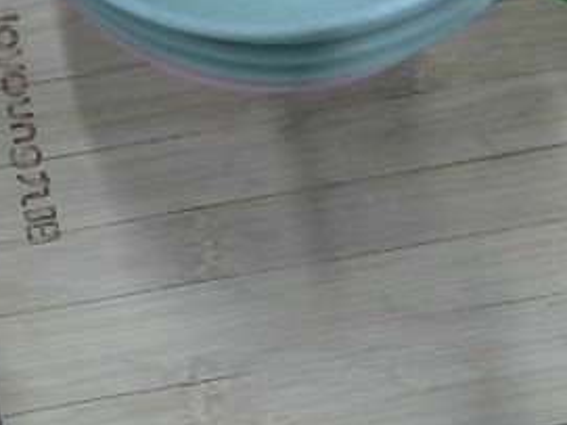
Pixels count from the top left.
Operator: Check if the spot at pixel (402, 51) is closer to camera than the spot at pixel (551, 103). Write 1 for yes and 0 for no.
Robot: 1
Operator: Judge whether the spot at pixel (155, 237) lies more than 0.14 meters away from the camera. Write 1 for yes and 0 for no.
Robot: 1
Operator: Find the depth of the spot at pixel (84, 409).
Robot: 0.292 meters.
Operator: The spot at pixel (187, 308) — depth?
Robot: 0.295 meters.
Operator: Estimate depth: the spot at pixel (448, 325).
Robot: 0.306 meters.
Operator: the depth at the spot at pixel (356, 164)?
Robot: 0.301 meters.
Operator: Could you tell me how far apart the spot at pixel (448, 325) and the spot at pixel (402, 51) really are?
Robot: 0.122 meters.
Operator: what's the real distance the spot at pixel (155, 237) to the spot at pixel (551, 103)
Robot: 0.126 meters.
